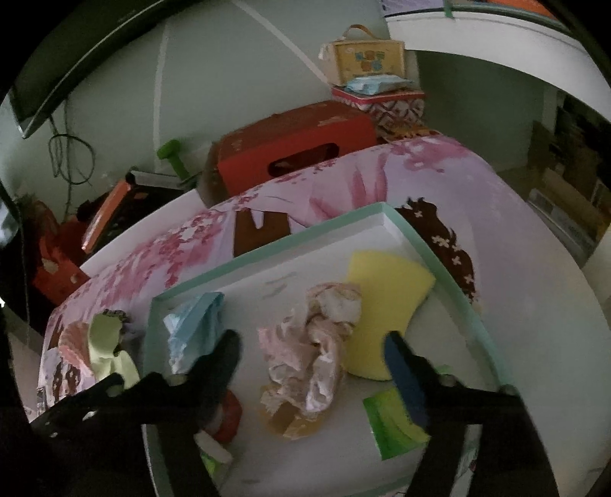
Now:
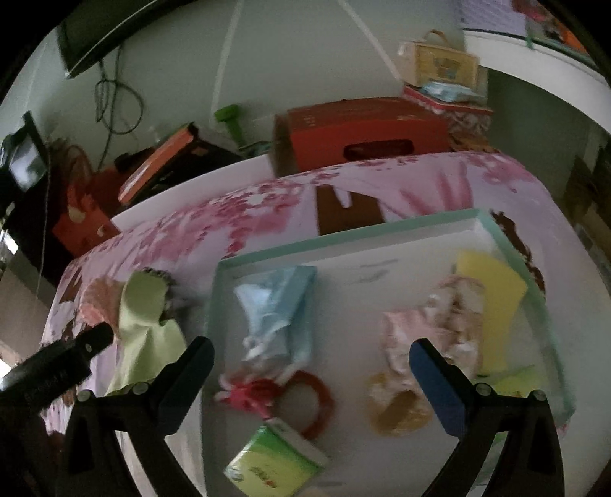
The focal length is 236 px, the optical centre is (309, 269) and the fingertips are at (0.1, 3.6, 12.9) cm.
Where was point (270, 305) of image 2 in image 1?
[176, 331]
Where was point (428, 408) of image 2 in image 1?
[315, 415]
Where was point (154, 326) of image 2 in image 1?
[113, 357]
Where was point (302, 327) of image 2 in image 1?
[207, 345]
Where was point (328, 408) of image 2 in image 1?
[231, 414]
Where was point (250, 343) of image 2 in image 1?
[172, 362]
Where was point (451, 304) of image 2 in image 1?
[309, 316]
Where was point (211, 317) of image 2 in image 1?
[148, 345]
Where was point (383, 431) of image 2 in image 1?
[277, 435]
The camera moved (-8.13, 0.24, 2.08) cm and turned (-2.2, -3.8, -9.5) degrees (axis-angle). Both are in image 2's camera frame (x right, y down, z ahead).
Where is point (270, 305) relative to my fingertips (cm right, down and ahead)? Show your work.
Same point in image 1: (176, 331)
Lens distortion: too large to triangulate
Depth by eye ≈ 15.8 cm
Right of the camera = (x - centre x) · depth / focal length = (270 - 309) · 15.8 / 236 = -2.6 cm
Down from the camera = (y - centre y) · depth / focal length = (305 - 269) · 15.8 / 236 = 2.4 cm
From the fingertips = (right, down, depth) - fingertips = (-2.6, 2.4, 15.8) - (0.1, 3.6, 12.9) = (-2.7, -1.2, 2.9) cm
If I closed now, would that point be between the fingertips? no
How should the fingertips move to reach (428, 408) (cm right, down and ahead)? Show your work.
Same point in image 1: (315, 415)
Lens distortion: too large to triangulate
Depth by eye ≈ 12.1 cm
Right of the camera ≈ 7.9 cm
Down from the camera ≈ 9.1 cm
From the fingertips = (right, down, depth) - fingertips = (7.9, 9.1, 12.1) - (0.1, 3.6, 12.9) = (7.8, 5.5, -0.8) cm
If I closed now, would that point be between the fingertips? no
